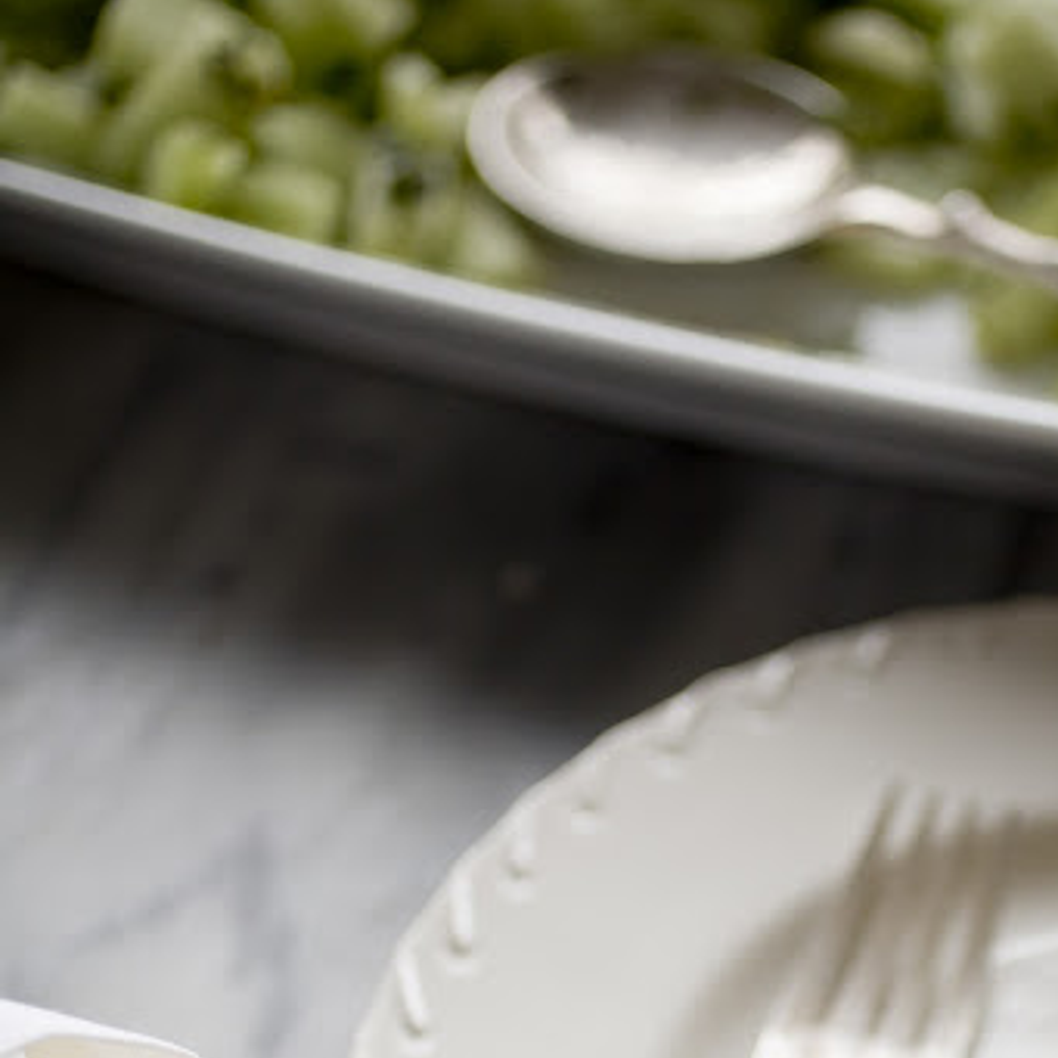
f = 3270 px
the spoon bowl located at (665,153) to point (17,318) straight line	14.1 cm
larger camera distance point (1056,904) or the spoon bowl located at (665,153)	The spoon bowl located at (665,153)
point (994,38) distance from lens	64.8 cm
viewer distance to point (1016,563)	62.5 cm
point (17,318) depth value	68.6 cm
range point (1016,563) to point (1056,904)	11.7 cm
